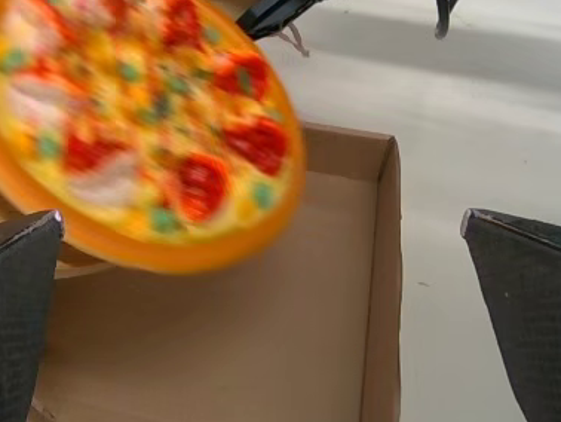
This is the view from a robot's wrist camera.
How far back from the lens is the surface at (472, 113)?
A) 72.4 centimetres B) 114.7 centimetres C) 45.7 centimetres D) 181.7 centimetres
C
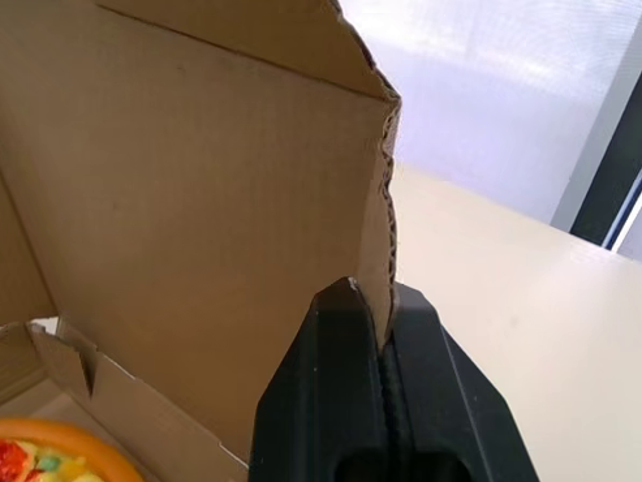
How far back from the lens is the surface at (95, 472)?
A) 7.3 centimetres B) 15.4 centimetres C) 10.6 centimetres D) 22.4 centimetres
D
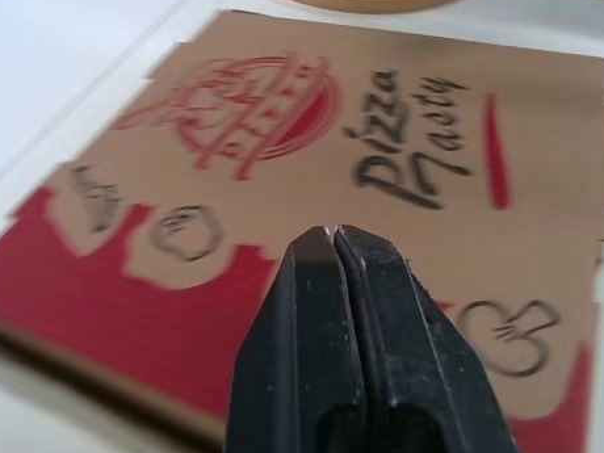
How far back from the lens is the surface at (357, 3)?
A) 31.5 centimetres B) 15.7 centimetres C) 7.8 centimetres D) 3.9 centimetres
A
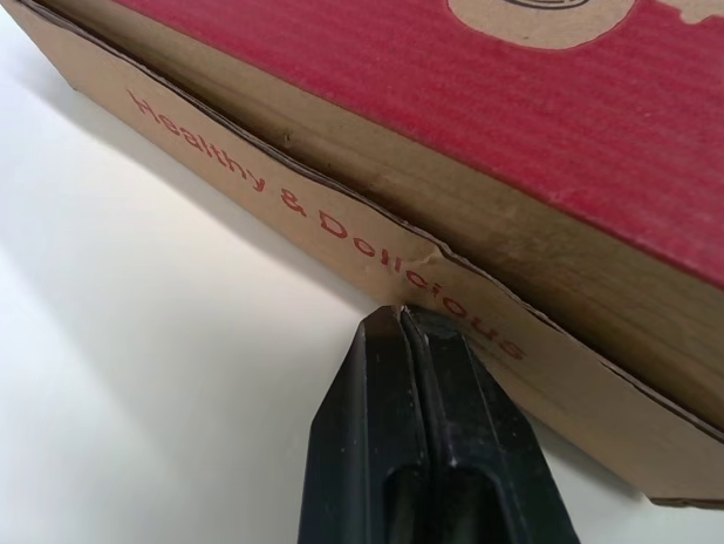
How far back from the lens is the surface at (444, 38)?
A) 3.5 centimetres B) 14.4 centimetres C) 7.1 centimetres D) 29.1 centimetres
C
